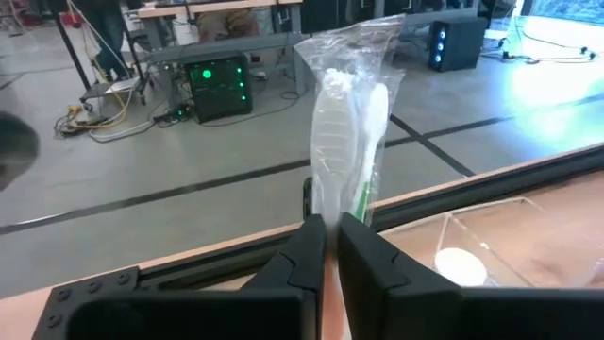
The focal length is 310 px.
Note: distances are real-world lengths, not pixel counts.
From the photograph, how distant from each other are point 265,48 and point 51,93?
8.847 feet

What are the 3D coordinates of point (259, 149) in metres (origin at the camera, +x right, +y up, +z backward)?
(-0.327, 0.167, -2.226)

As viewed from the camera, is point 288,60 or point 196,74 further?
point 288,60

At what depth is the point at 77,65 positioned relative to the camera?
3096 millimetres

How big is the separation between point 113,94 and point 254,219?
265.4cm

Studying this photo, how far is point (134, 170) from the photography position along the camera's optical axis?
210.1 centimetres

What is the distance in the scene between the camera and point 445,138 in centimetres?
220.1

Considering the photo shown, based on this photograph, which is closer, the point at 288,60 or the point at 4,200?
the point at 4,200

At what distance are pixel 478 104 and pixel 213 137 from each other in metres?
2.28

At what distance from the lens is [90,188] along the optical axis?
1948 mm

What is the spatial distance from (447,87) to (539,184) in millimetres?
3070

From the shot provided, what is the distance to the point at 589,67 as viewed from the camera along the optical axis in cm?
322.0

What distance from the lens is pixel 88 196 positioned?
73.73 inches

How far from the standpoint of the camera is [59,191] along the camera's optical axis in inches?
76.25

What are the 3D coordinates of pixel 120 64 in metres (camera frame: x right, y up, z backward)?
(-1.955, 1.149, -3.221)

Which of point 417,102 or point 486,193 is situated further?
point 417,102

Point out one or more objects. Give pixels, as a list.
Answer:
- clear wrapper [351,112]

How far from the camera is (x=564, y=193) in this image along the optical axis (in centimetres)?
31.8
